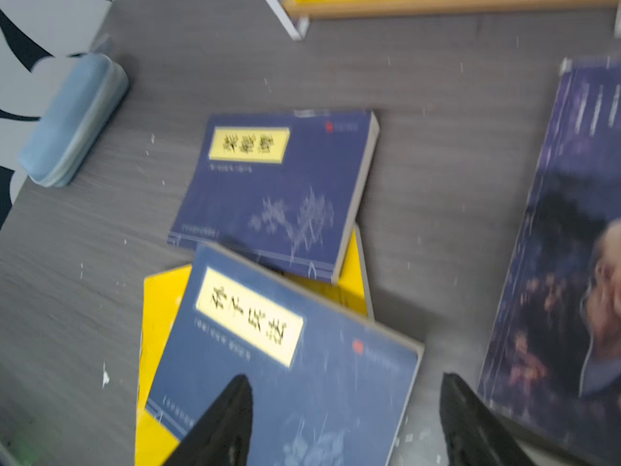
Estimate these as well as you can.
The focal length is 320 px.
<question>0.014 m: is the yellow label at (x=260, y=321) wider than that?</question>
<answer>yes</answer>
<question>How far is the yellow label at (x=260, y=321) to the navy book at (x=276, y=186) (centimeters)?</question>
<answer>about 10.5 cm</answer>
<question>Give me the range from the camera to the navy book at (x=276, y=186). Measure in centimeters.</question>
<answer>about 27.7 cm</answer>
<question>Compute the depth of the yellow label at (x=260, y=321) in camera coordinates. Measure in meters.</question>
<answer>about 0.228 m</answer>
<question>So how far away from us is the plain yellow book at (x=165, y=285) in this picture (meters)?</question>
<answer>about 0.292 m</answer>
